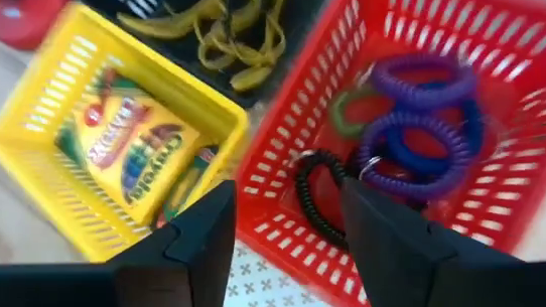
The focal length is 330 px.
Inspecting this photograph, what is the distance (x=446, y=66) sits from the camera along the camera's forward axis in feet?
0.573

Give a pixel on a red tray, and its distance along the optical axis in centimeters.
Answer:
[468, 114], 17.2 centimeters

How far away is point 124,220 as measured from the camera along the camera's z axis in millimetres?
206

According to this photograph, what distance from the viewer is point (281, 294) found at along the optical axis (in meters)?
0.199

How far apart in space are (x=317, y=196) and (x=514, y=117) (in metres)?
0.111

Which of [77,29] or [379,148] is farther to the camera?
[77,29]

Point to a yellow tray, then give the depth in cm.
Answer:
[107,144], 21.9 cm

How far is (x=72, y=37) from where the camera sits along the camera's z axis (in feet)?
0.690

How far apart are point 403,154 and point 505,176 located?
0.145 feet

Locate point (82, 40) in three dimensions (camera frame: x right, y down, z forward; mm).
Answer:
(-130, -76, 216)

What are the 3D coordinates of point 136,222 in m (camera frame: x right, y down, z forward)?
(-0.087, 0.044, 0.207)

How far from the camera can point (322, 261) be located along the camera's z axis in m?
0.158

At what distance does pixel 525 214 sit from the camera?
0.416 ft

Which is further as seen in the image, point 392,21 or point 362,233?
point 392,21

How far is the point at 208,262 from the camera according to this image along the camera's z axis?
6.9 centimetres

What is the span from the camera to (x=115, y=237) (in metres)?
0.191

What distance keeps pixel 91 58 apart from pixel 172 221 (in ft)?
0.664

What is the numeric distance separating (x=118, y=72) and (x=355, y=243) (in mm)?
207

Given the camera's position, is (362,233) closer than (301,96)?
Yes
